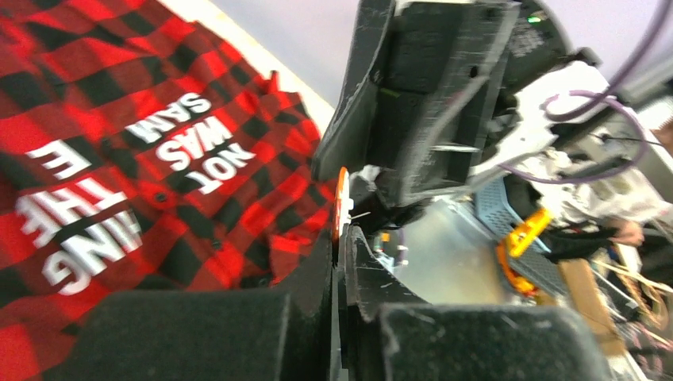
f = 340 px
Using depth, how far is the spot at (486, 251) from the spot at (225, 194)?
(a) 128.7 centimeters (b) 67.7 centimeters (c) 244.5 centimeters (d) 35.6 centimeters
(b) 67.7 centimeters
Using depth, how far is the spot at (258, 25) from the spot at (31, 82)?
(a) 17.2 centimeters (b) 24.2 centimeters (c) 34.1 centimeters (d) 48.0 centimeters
(d) 48.0 centimeters
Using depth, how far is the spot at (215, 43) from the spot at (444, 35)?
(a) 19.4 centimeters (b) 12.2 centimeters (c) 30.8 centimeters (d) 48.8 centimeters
(d) 48.8 centimeters
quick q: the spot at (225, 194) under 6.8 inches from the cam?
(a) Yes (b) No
(b) No
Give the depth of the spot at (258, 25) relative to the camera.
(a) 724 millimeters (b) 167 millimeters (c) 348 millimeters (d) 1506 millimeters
(a) 724 millimeters
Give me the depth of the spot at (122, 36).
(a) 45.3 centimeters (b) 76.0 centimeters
(a) 45.3 centimeters
